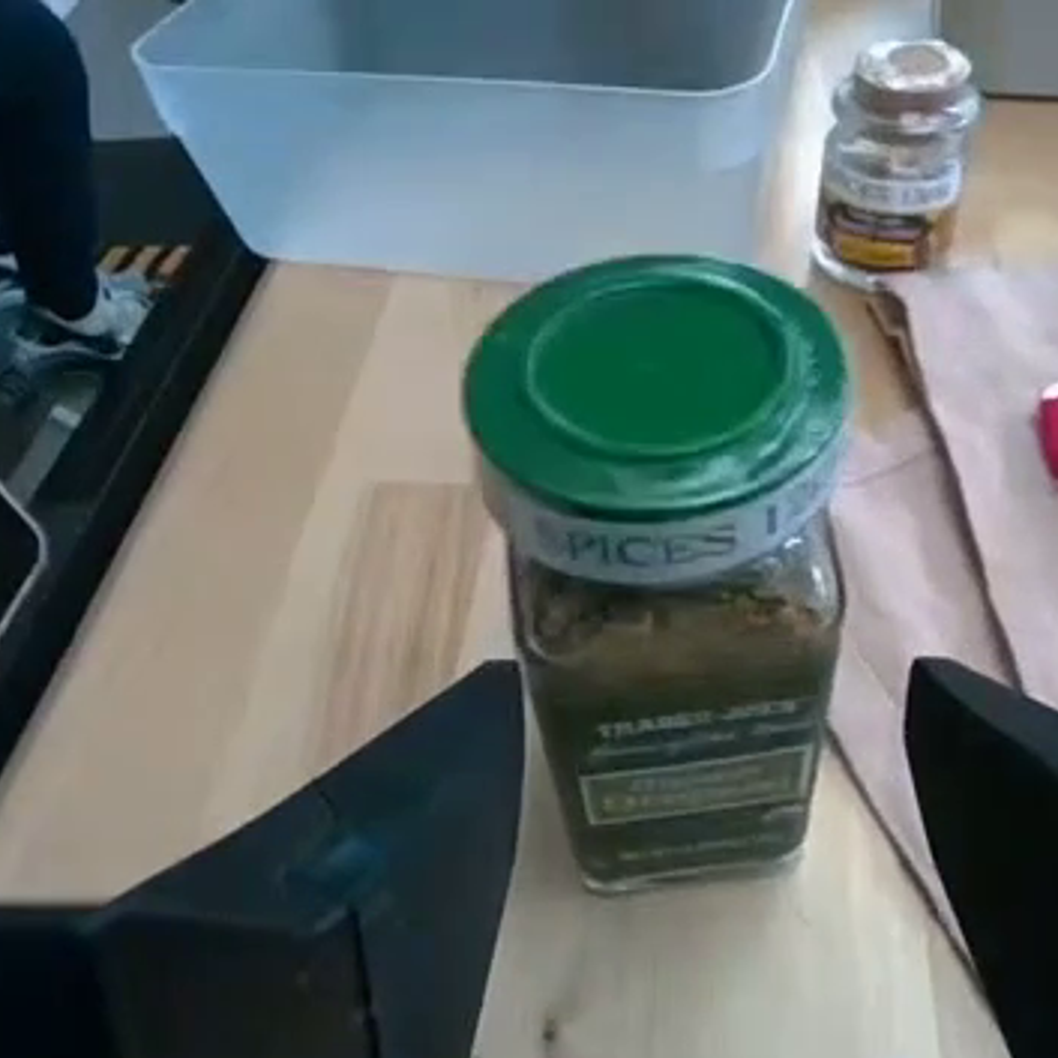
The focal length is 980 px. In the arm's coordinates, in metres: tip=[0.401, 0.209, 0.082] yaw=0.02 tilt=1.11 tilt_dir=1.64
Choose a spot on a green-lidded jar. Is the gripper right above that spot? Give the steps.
Green-lidded jar: at (657, 373)
Spot straight below the gripper: (734, 968)
Offset right in the image: about -0.004 m
Offset up in the image: about 0.028 m
Image right, in the arm's axes = (cos(yaw), sin(yaw)) = (cos(0.02), sin(0.02)) = (1.000, 0.020)
Image up, in the arm's axes = (-sin(yaw), cos(yaw)) = (-0.020, 1.000)
Move = offset right * image right + offset up * image up = -0.004 * (1.000, 0.020) + 0.028 * (-0.020, 1.000) = (-0.005, 0.028) m
New position = tip + move = (0.401, 0.209) + (-0.005, 0.028) = (0.396, 0.237) m
Distance to move = sqrt((-0.005)^2 + 0.028^2) = 0.028 m
Lined up (within 0.02 m)? 0.028 >= 0.02, so no
